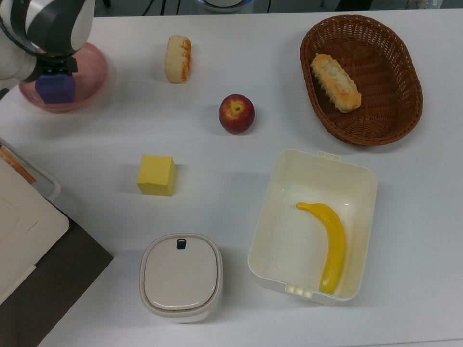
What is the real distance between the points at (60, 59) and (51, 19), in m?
0.223
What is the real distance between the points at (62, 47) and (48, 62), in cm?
20.8
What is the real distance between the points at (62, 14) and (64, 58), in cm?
23.1
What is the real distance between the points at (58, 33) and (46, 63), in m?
0.218
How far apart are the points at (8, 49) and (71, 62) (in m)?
0.206
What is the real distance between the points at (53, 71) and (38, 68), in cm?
7.9
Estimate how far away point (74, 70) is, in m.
0.854
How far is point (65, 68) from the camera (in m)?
0.824
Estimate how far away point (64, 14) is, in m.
0.607
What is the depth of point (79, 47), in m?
0.661
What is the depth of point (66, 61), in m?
0.824
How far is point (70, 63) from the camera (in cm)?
83.8
